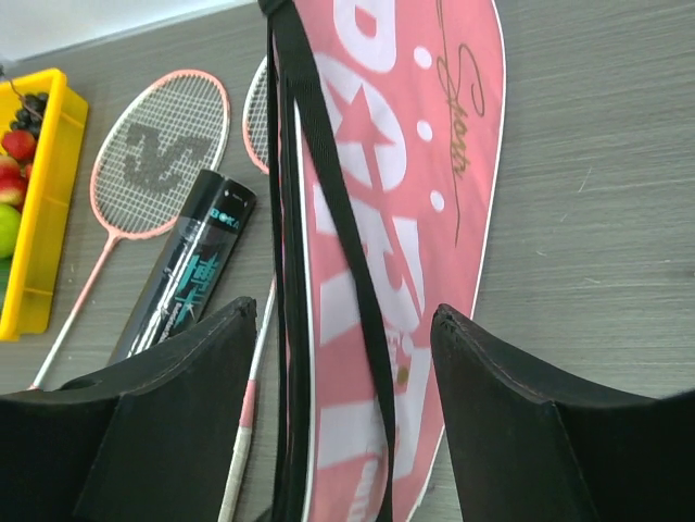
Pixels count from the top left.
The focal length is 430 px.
Distance of pixel column 114, row 106 from camera < 50 inches? Write 1 for yes and 0 for no.
Answer:
1
How much extra distance from the camera does pixel column 128, row 241 have compared with pixel column 661, row 19? Measure in inches.
Answer:
5.3 inches
Which is nearer in depth, pixel column 598, row 202 or pixel column 235, row 77?
Answer:
Pixel column 598, row 202
How far into the scene is pixel column 103, row 269, counting from the camera? Measure in inches.
Answer:
21.3 inches
Give the 3D distance separating pixel column 661, row 19 and pixel column 598, row 202. Measure in inches.
Answer:
7.7 inches
At what distance from the camera does pixel column 519, row 53 appear? Measure in inches.
Answer:
17.4 inches
Please compute the straight-line distance between pixel column 103, row 269 and pixel column 114, row 106. Measure in inches.
Answer:
9.8 inches
